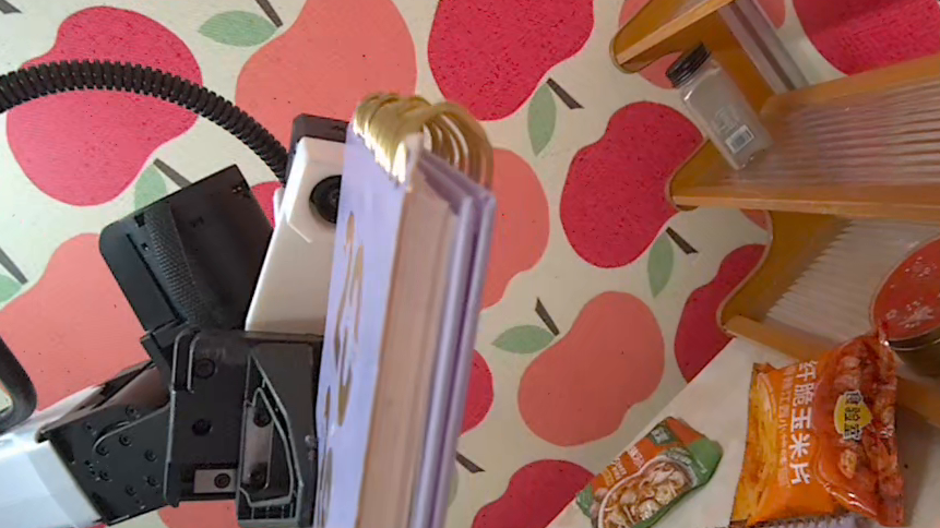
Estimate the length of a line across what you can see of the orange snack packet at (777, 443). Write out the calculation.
Actual span ≈ 11.1 cm
Edges: (767, 365), (787, 519)
Span in the image = √((787 − 767)² + (519 − 365)²) = 155 px
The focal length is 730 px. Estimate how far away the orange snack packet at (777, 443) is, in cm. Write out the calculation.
Depth = focal length × actual span ÷ span in the image = 730 × 11.1 ÷ 155 = 52.3 cm
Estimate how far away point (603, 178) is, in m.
0.816
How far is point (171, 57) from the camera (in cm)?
70.8
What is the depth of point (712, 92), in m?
0.656
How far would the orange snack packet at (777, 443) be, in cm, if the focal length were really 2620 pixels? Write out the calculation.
Depth = focal length × actual span ÷ span in the image = 2620 × 11.1 ÷ 155 = 187.6 cm
